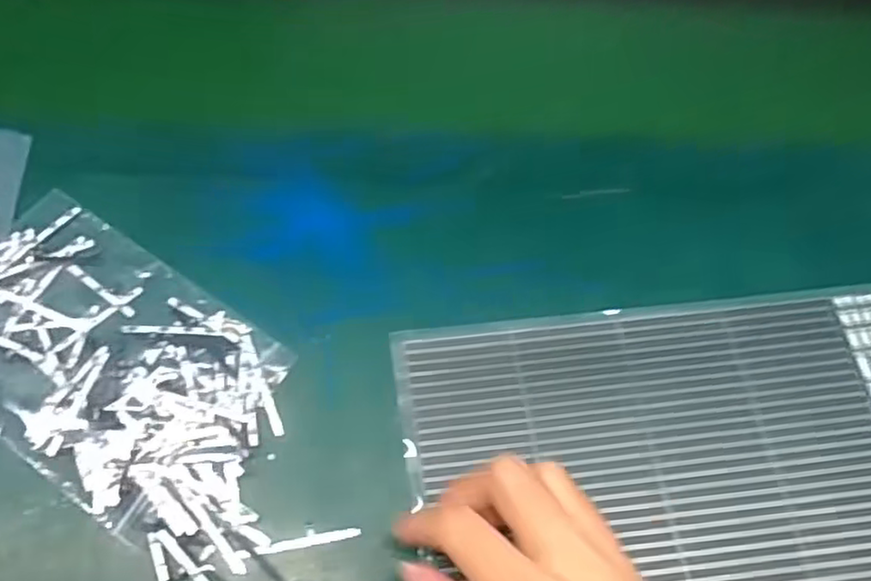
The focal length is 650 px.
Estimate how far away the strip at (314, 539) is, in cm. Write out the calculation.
Edge pixels: (255, 551), (359, 528)
True size: about 5.4 cm
Apparent size = sqrt((359 - 255)^2 + (551 - 528)^2) = 107 px
Distance from the camera = focal length * true size / apparent size = 650 * 5.4 / 107 = 32.8 cm
